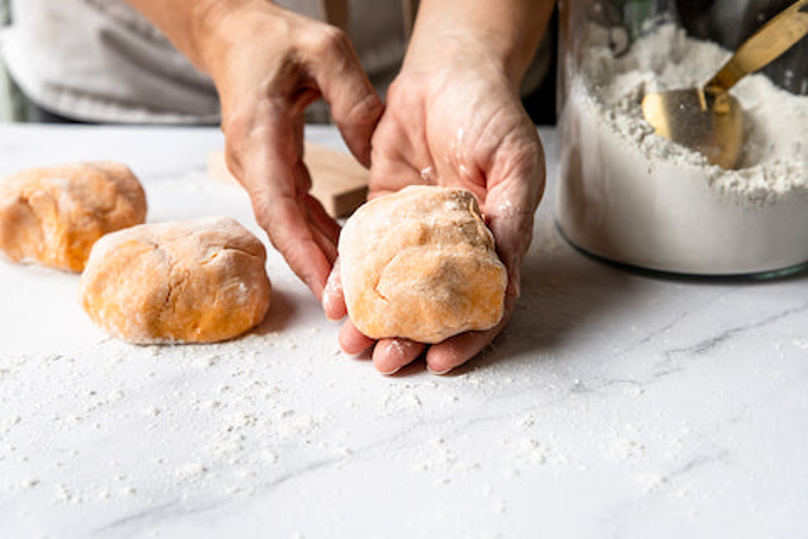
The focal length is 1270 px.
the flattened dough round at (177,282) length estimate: 0.095 metres.
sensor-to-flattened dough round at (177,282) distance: 0.639 metres.
